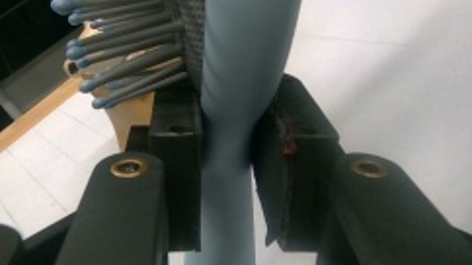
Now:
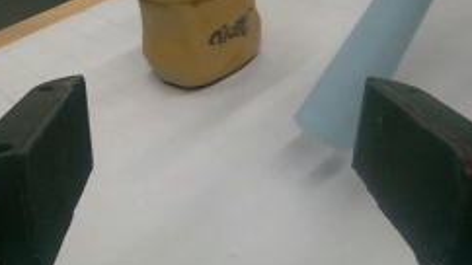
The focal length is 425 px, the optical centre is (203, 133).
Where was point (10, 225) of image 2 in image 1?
on the gripper
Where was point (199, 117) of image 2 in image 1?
hidden
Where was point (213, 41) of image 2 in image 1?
hidden
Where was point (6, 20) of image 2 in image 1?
[56, 77]
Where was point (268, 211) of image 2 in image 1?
out of view
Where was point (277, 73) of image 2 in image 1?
hidden
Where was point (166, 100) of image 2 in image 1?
hidden
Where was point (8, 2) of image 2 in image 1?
[54, 61]
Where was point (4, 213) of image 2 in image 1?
on the gripper
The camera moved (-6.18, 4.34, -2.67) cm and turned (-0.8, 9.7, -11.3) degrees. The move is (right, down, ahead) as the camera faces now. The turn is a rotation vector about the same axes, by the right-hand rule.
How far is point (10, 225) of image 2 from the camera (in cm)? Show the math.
Match in image 1: it moves with the camera, so can't triangulate
Estimated depth ≈ 7.8 cm
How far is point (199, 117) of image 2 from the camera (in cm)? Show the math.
Match in image 1: hidden, so can't triangulate
Estimated depth ≈ 25.9 cm
